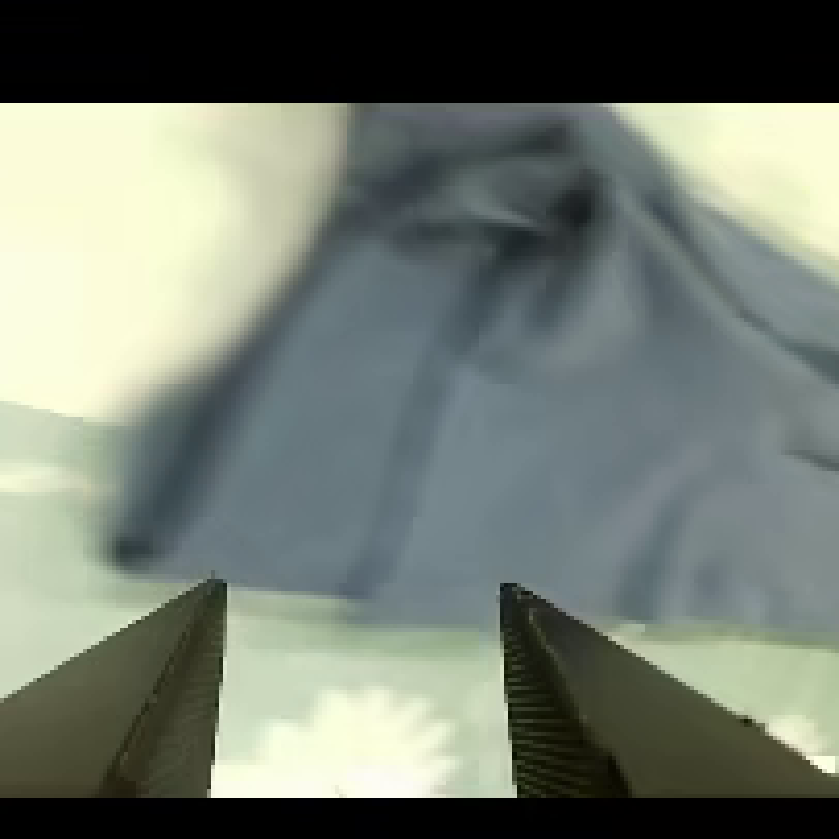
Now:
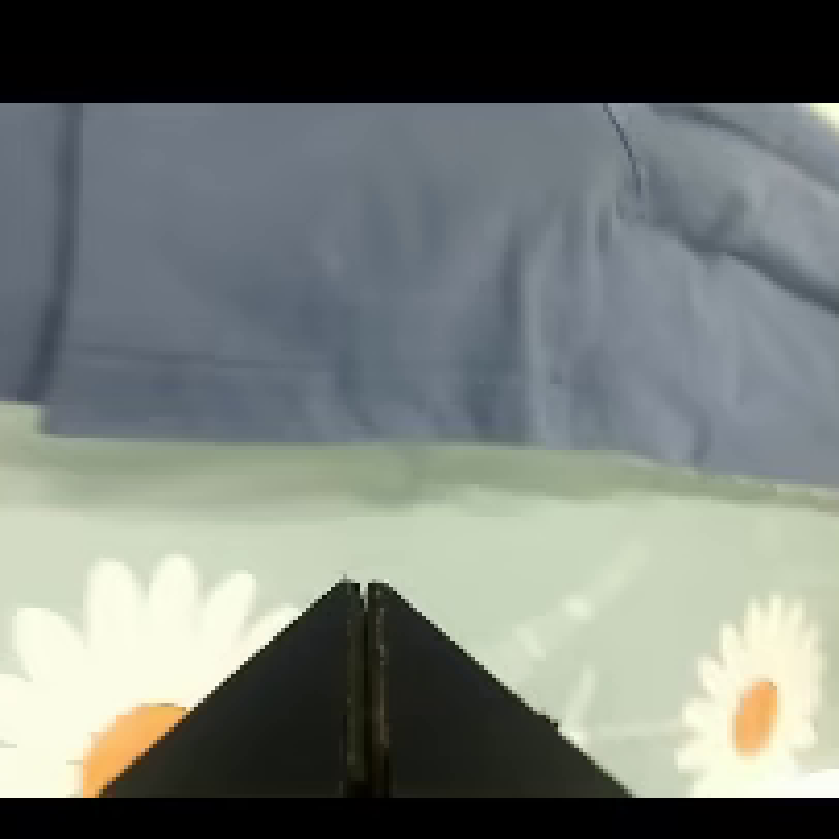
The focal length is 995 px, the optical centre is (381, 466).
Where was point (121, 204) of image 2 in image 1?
[398, 437]
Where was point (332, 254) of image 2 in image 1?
[533, 462]
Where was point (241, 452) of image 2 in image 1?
[440, 610]
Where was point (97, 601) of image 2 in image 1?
[324, 716]
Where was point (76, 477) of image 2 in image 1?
[329, 631]
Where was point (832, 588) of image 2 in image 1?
out of view
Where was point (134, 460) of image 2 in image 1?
[368, 618]
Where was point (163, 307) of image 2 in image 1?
[409, 509]
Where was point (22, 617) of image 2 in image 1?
[276, 728]
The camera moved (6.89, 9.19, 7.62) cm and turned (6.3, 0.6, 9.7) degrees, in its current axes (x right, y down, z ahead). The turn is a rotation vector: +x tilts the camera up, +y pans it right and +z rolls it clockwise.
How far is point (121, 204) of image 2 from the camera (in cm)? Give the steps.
Same point in image 1: (398, 437)
Lens distortion: small
With the camera's turn undone = (398, 437) rotated by (-6.3, -0.6, -9.7) degrees = (392, 544)
Parallax in y = 544 - 204 = 340 px
Pixels from centre = 544 - 466 = 78 px
Depth = (focal length * move down - pixels from centre * move ahead) / parallax = (995 * 9.19 - 78 * 7.62) / 340 = (9144.05 - 594.36) / 340 = 8549.69 / 340 = 25.1 cm
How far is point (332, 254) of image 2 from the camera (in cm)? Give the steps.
Same point in image 1: (533, 462)
Lens distortion: small
With the camera's turn undone = (533, 462) rotated by (-6.3, -0.6, -9.7) degrees = (529, 546)
Parallax in y = 546 - 254 = 292 px
Pixels from centre = 546 - 466 = 80 px
Depth = (focal length * move down - pixels from centre * move ahead) / parallax = (995 * 9.19 - 80 * 7.62) / 292 = (9144.05 - 609.6) / 292 = 8534.45 / 292 = 29.2 cm
